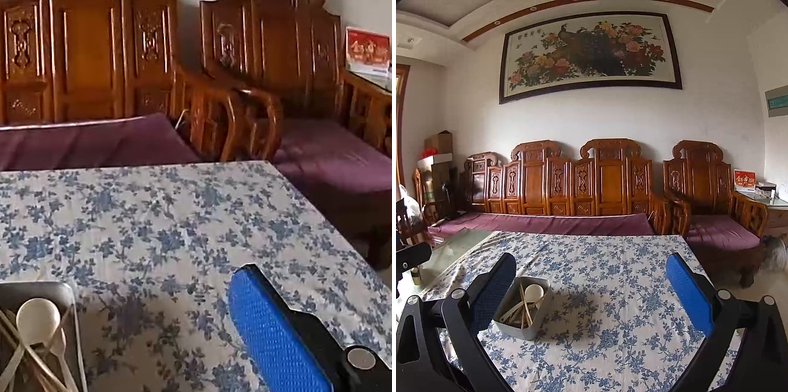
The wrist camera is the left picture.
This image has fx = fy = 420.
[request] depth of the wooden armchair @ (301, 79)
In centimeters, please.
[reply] 178.1 centimeters
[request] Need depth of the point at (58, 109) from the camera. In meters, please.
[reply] 1.474 meters
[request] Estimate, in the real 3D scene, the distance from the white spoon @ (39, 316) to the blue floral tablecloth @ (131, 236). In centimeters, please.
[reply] 27.3 centimeters
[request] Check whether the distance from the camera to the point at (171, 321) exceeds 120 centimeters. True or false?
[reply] false
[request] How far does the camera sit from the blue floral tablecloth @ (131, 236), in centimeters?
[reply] 74.6 centimeters
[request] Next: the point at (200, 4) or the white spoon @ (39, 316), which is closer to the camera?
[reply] the white spoon @ (39, 316)
